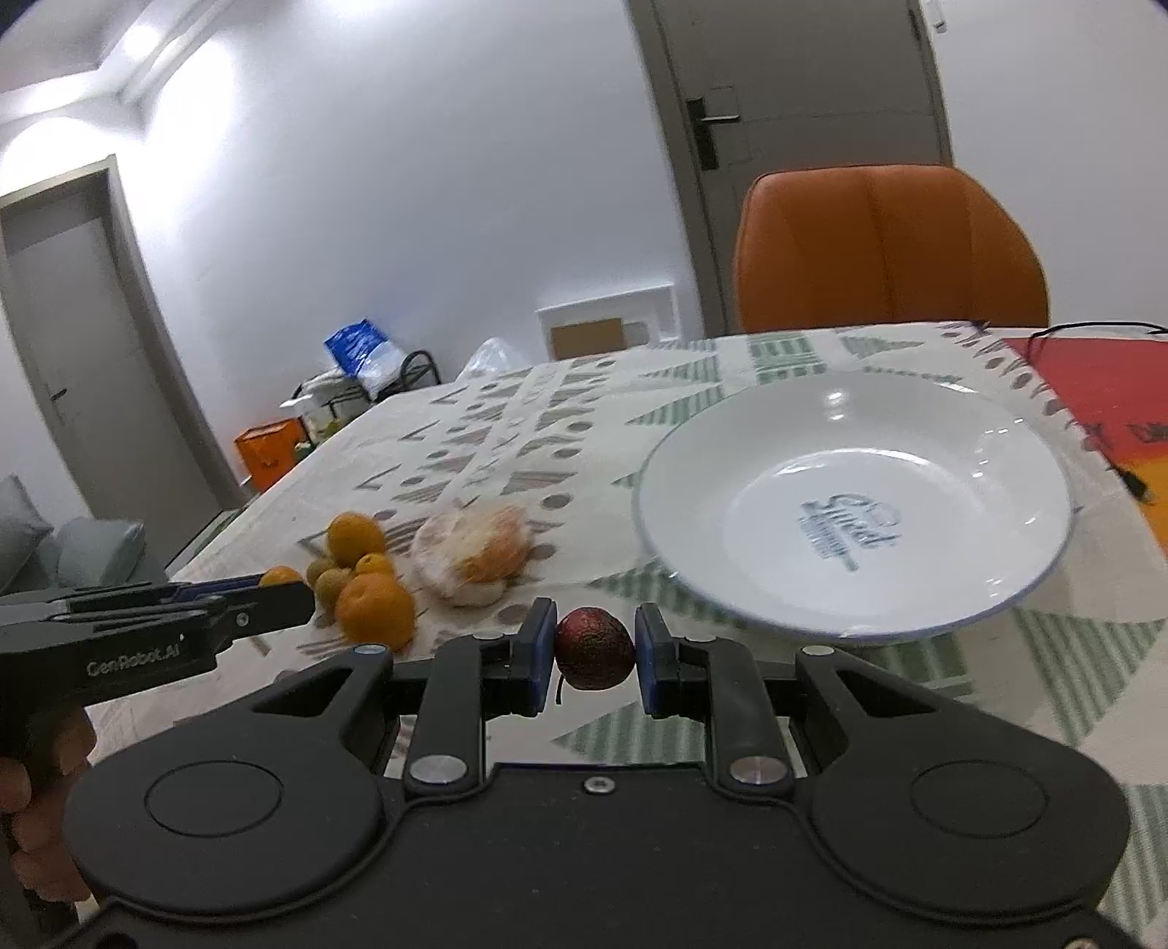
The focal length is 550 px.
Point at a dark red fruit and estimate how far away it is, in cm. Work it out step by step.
Location: (593, 648)
Edge pixels: (583, 607), (604, 690)
Span in pixels = √((604 − 583)² + (690 − 607)²) = 86 px
Physical span ≈ 2.0 cm
Depth = focal length × physical span ÷ span in pixels = 550 × 2.0 ÷ 86 = 12.8 cm
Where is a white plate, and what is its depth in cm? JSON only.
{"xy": [855, 504], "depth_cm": 25.8}
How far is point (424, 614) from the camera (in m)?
0.276
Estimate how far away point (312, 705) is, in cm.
7.4
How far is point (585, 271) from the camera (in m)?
1.702
